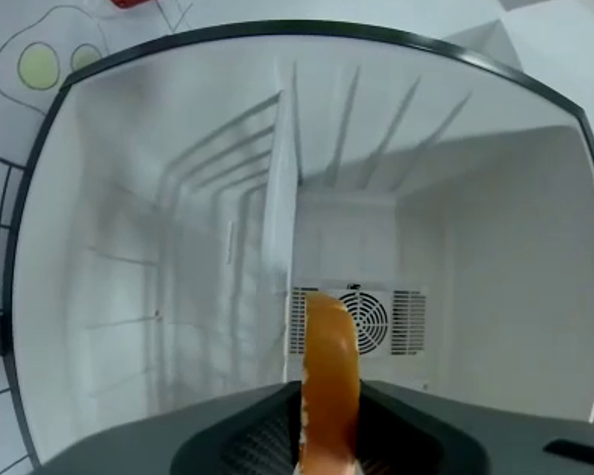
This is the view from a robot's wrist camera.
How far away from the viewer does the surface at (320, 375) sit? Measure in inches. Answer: about 2.9 inches
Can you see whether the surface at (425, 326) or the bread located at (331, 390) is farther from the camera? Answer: the surface at (425, 326)
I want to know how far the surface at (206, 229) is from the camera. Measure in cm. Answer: about 29.6 centimeters
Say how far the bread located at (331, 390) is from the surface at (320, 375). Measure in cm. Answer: about 0.7 centimeters
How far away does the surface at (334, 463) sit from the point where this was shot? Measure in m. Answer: about 0.064 meters
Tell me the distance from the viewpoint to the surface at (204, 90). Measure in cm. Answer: about 15.1 centimeters
